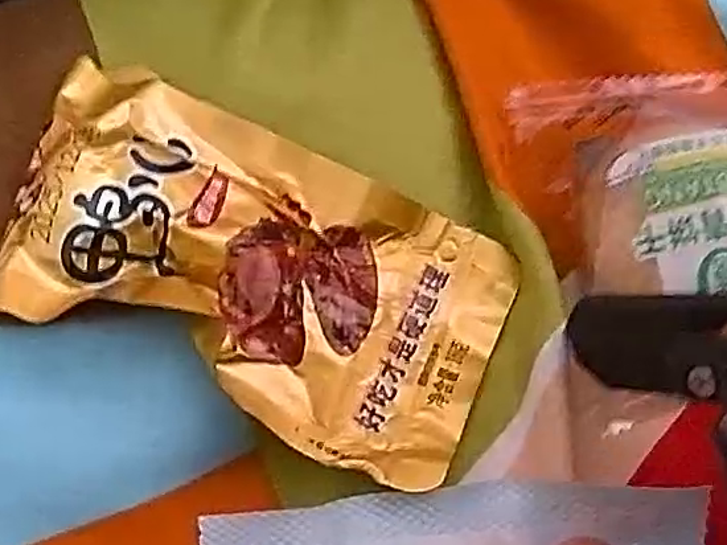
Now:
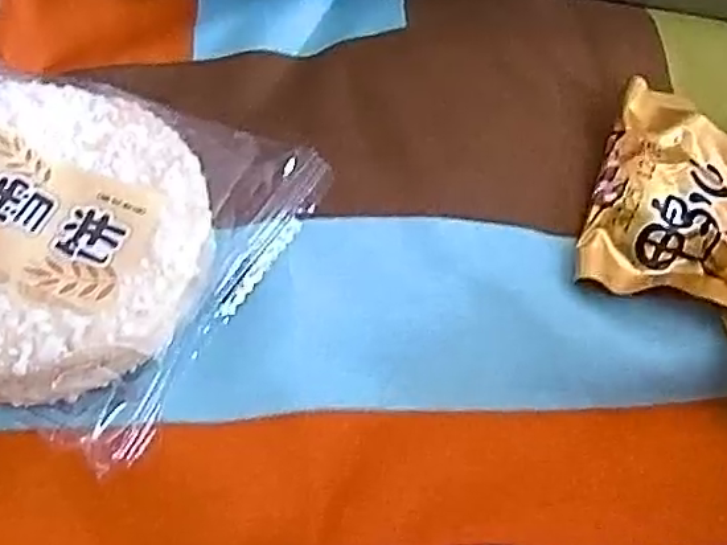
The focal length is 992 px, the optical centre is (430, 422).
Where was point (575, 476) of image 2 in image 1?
out of view
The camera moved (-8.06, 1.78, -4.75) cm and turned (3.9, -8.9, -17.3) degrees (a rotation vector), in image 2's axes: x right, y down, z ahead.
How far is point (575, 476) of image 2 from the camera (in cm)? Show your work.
Match in image 1: out of view, so can't triangulate
Depth ≈ 21.0 cm
